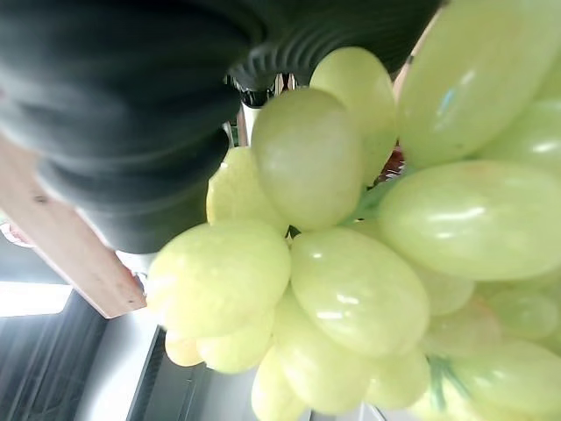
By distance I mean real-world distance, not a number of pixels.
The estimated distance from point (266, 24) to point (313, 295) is 2.4 inches.
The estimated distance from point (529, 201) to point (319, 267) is 1.8 inches.
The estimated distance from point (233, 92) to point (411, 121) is 1.8 inches.
